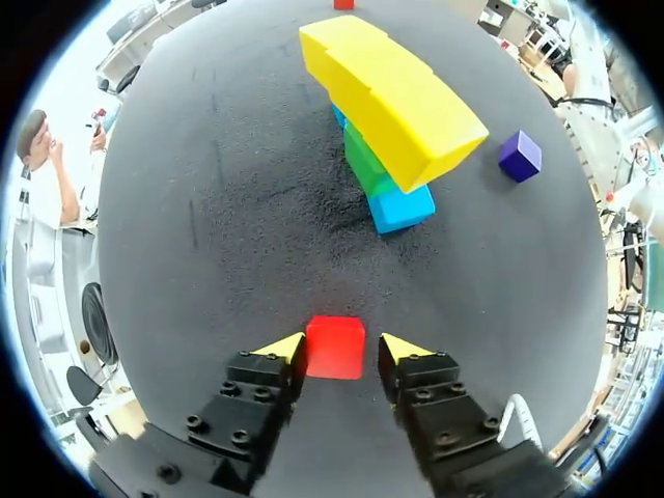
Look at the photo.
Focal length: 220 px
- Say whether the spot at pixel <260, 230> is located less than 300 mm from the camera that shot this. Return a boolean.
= True
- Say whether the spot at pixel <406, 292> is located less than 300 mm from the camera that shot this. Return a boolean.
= True
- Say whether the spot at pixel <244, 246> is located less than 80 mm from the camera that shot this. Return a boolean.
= False
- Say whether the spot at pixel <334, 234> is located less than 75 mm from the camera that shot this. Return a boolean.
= False
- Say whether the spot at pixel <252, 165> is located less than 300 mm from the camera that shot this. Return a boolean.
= True
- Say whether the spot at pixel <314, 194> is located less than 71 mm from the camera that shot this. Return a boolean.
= False
